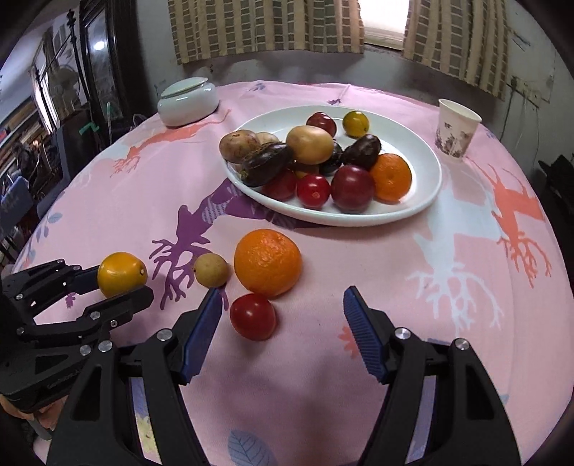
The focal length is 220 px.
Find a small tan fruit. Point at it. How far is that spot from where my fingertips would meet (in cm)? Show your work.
Where the fingertips would meet: pixel (286, 295), depth ≈ 12.9 cm
Small tan fruit: pixel (211, 270), depth ≈ 14.6 cm
Forward = object depth − fingertip depth = 14.6 − 12.9 = 1.7 cm
Right of the fingertips ≈ -5.2 cm
Down from the fingertips ≈ -1.1 cm
Distance = √(forward² + right² + down²) = √(1.7² + (-5.2)² + (-1.1)²) = 5.6 cm
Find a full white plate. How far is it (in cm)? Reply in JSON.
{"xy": [426, 193], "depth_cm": 17.6}
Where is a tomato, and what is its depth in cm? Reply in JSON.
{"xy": [253, 317], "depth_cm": 12.7}
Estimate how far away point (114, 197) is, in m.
0.25
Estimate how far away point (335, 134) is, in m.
0.29
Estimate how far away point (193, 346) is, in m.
0.07
